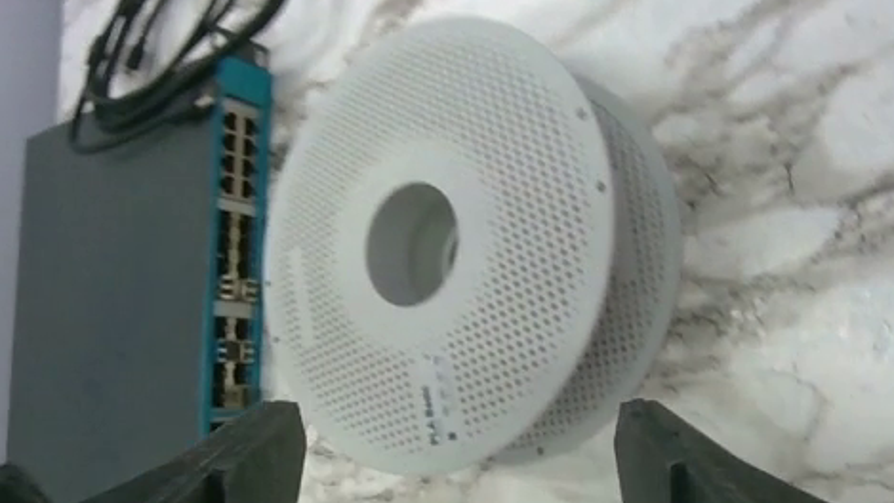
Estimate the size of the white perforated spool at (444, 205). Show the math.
True span: about 19.4 cm
Endpoints: (414, 474), (465, 19)
Apparent span = sqrt((465 - 414)^2 + (474 - 19)^2) = 458 px
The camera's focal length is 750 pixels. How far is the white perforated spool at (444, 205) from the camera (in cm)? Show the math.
Depth = focal length * true span / apparent span = 750 * 19.4 / 458 = 31.8 cm
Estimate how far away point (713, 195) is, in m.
0.315
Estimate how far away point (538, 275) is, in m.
0.286
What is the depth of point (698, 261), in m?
0.317
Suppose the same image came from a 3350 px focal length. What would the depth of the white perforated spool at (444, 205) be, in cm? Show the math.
Depth = focal length * true span / apparent span = 3350 * 19.4 / 458 = 141.9 cm
